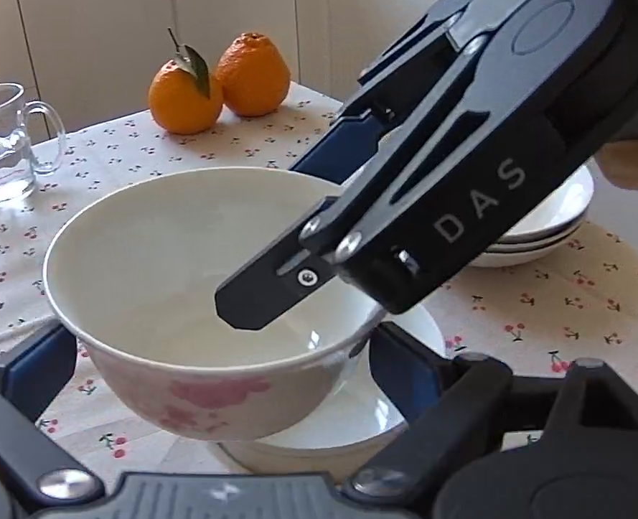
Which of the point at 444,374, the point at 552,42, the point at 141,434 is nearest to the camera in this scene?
the point at 552,42

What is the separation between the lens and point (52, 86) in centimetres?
108.7

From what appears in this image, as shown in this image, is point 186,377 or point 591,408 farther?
point 186,377

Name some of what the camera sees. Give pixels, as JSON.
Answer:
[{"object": "empty white bowl", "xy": [202, 293]}]

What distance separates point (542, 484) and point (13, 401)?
0.103 m

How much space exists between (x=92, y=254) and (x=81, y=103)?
116.9 cm

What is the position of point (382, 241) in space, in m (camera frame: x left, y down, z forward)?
(-0.011, -0.003, 0.096)

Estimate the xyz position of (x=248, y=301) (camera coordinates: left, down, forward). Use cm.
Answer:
(1.9, 1.1, 14.2)

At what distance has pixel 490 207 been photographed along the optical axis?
0.301 feet

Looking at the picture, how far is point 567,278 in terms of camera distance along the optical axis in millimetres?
360

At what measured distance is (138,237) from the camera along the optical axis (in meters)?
0.183

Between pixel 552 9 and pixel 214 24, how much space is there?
135.4 cm

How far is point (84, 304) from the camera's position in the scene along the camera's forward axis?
0.151m

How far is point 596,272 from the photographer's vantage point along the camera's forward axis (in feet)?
1.194

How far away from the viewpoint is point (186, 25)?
1233 mm

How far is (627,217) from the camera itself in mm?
930

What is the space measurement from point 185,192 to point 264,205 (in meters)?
0.030
